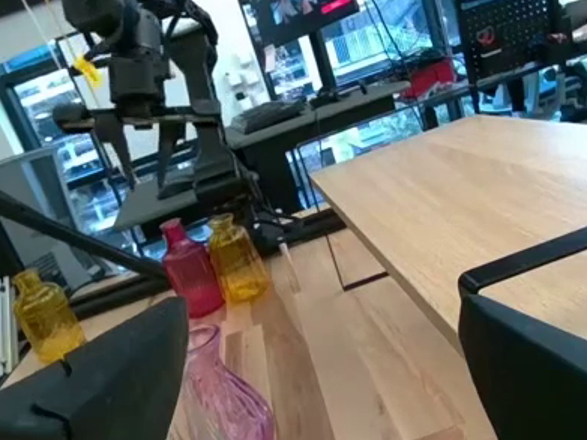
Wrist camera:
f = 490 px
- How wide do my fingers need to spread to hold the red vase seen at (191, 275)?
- 2.3 in.
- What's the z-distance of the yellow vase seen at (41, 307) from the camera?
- 24.4 in.
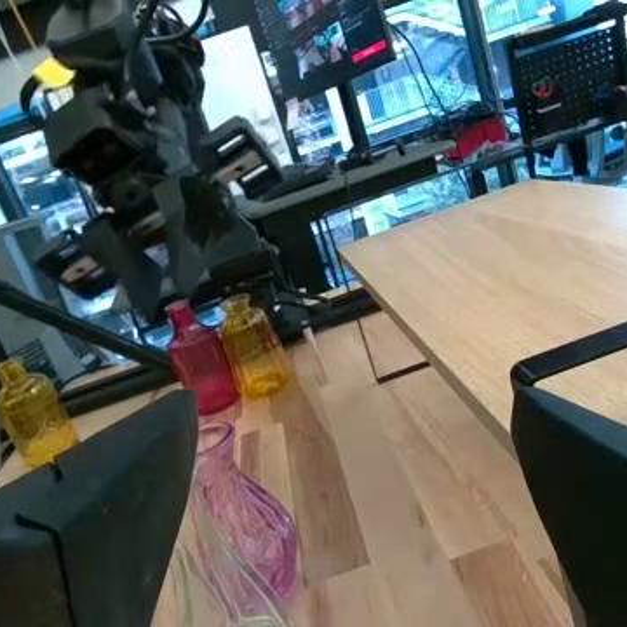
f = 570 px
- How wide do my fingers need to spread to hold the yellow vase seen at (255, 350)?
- 2.3 in.
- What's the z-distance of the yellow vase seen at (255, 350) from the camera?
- 24.9 in.
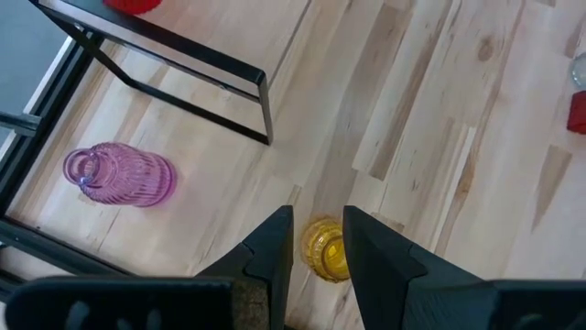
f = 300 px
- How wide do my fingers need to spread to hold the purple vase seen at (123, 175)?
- 2.3 in.
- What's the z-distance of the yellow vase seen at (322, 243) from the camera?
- 10.4 in.
